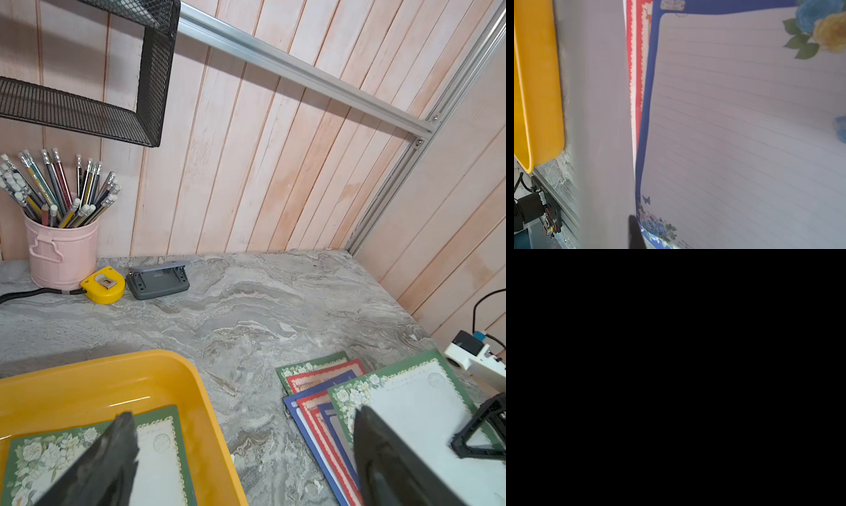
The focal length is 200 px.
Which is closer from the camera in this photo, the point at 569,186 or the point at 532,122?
the point at 532,122

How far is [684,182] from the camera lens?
0.202 metres

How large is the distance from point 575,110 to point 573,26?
0.124 meters

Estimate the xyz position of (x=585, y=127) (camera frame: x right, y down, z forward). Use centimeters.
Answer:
(-15.1, 0.6, 29.9)

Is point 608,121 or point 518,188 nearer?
point 608,121

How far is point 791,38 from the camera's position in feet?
0.442

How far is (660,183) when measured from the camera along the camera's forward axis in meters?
0.220

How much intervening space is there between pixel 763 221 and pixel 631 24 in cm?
19.3

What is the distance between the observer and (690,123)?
0.604ft

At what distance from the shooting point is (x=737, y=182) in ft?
0.564

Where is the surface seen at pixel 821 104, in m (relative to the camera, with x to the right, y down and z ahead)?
(0.074, -0.011, 0.135)

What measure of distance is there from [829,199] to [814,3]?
10.2cm

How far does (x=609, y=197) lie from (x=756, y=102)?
23.6 centimetres

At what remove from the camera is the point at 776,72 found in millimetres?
142

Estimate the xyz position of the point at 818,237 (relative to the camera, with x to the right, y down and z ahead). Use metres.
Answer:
(0.079, 0.063, 0.152)

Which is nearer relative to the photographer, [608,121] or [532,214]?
[608,121]

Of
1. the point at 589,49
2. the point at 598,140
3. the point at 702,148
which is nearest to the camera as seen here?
the point at 702,148

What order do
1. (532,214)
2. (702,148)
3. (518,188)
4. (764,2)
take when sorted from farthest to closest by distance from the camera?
(518,188) → (532,214) → (702,148) → (764,2)

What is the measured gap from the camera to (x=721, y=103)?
16.5 centimetres

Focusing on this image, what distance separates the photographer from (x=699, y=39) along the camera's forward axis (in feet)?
0.537

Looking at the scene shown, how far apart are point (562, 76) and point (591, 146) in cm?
13.1

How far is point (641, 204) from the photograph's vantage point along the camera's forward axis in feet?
0.812

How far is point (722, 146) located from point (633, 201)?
0.144 metres
